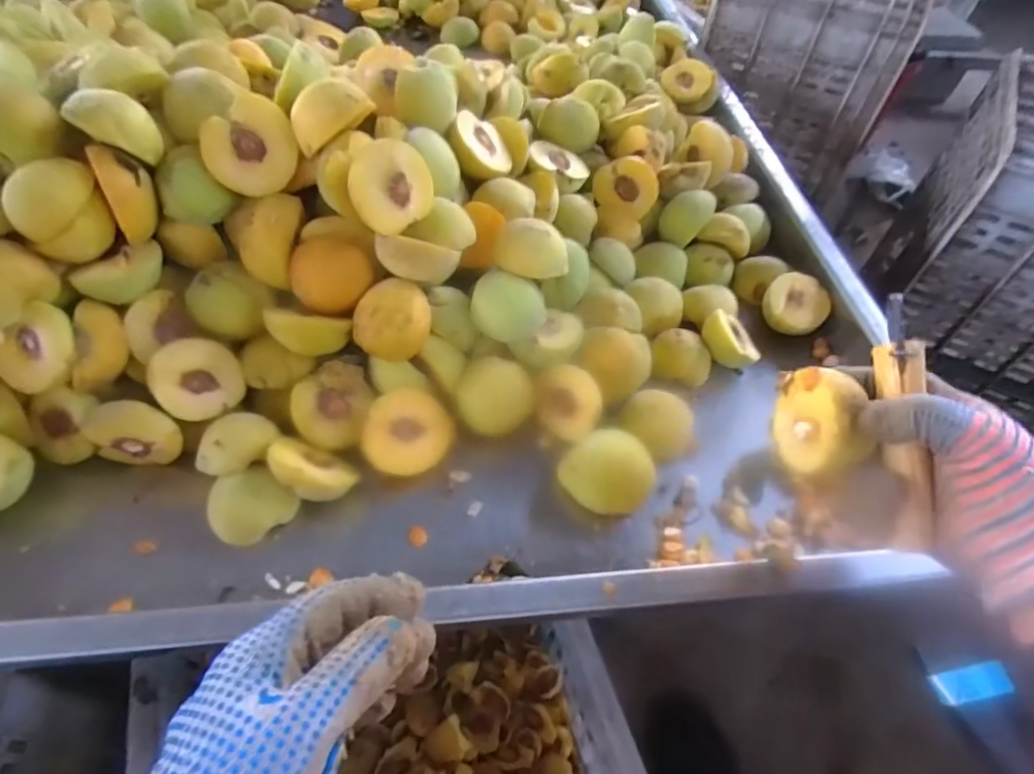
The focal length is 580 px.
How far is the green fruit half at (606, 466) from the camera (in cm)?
42.5
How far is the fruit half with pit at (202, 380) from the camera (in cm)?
43.6
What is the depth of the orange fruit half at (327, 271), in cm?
44.2
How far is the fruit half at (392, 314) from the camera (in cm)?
43.5
